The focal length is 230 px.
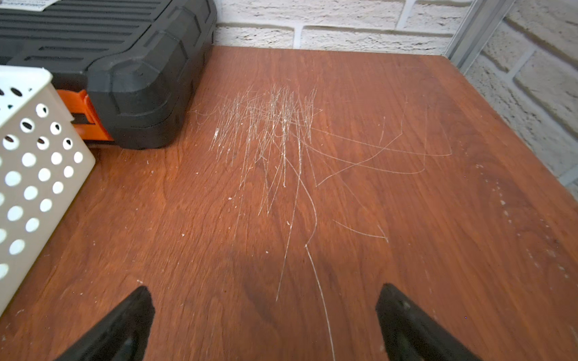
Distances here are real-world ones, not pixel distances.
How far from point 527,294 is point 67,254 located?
33.8 cm

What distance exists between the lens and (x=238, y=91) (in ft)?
0.96

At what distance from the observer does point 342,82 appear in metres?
0.33

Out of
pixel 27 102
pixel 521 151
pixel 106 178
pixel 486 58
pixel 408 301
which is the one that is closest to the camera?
pixel 408 301

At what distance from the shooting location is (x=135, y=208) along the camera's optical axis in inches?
7.20

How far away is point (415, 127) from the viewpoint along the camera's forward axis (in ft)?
0.94

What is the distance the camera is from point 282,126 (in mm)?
262

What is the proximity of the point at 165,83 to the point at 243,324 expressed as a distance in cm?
19.1

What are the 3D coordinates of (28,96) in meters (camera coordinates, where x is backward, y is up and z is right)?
(-0.131, 0.052, -0.173)

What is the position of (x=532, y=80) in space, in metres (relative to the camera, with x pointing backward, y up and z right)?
(-0.342, 0.130, 0.329)

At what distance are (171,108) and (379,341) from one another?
0.24 m

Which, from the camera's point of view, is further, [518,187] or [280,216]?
[518,187]

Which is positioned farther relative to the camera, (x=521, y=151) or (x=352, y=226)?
(x=521, y=151)

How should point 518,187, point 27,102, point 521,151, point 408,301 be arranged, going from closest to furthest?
1. point 408,301
2. point 27,102
3. point 518,187
4. point 521,151

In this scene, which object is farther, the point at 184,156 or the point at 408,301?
the point at 184,156

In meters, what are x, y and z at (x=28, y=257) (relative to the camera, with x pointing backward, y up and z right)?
(-0.142, -0.050, -0.180)

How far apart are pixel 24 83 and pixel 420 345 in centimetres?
26.8

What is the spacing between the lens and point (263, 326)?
0.15 m

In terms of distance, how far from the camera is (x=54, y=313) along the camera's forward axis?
5.37 inches

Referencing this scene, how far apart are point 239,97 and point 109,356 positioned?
266 mm

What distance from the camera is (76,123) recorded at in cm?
18.0

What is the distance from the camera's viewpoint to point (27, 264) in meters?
0.14
